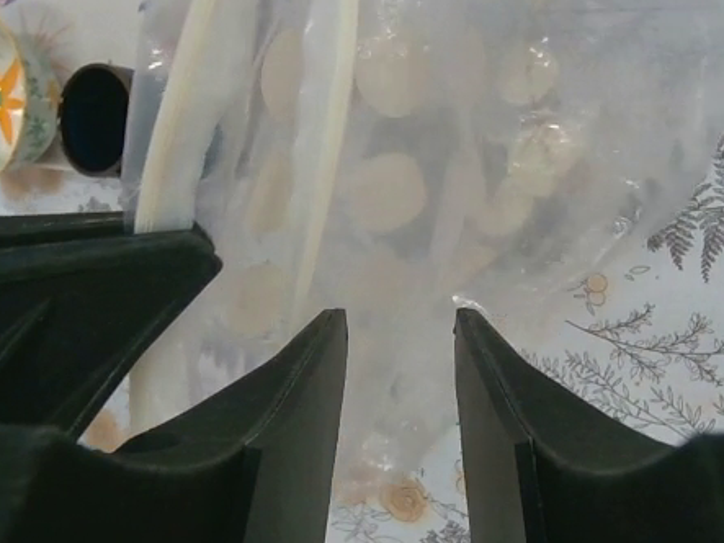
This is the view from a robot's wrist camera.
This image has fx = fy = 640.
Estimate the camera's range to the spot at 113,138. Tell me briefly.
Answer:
Roughly 39.6 centimeters from the viewpoint.
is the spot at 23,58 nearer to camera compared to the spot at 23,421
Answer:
No.
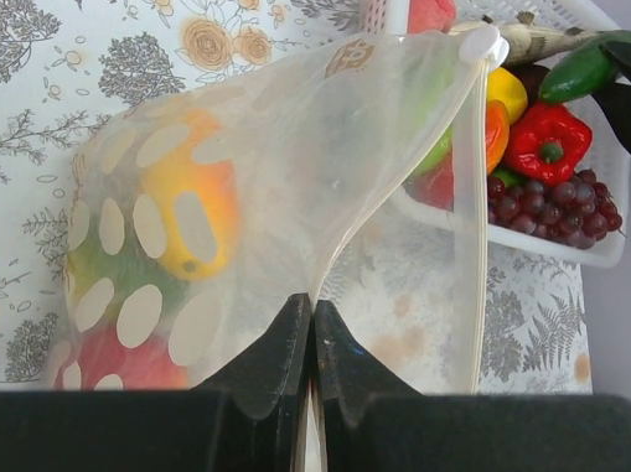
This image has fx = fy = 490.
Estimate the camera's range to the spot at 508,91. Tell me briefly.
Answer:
Roughly 46.5 centimeters from the viewpoint.
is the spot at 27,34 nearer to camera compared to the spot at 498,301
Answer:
Yes.
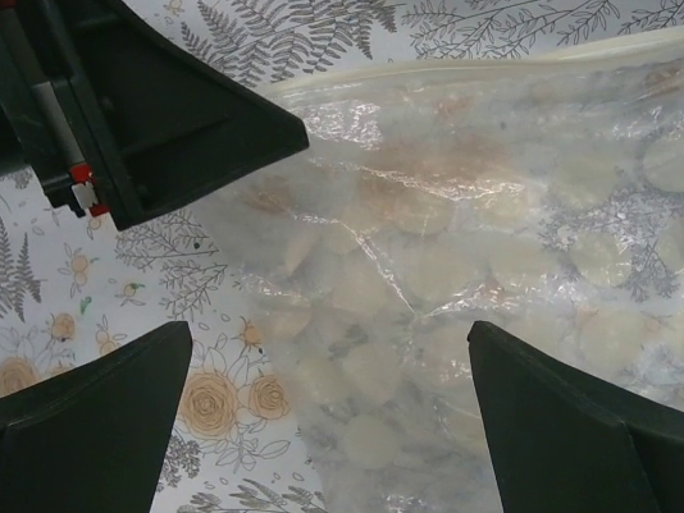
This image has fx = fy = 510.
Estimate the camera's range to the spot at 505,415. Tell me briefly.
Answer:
Roughly 11.8 centimeters from the viewpoint.
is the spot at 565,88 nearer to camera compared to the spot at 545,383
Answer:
No.
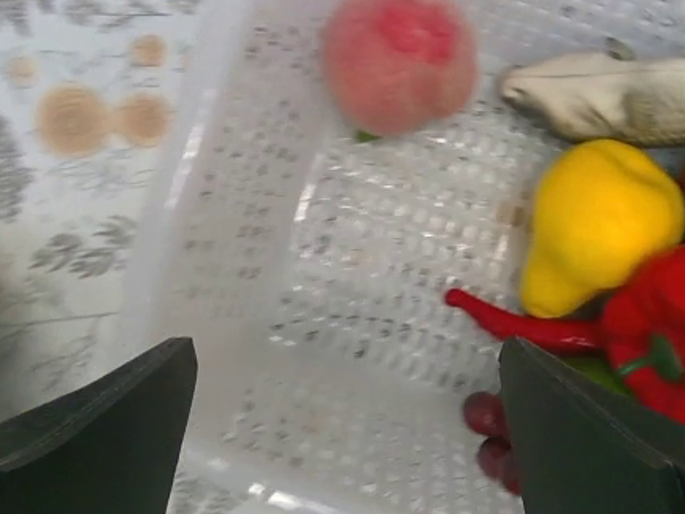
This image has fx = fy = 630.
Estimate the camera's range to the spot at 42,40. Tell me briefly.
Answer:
Roughly 35.3 centimeters from the viewpoint.
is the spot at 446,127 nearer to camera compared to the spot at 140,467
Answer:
No.
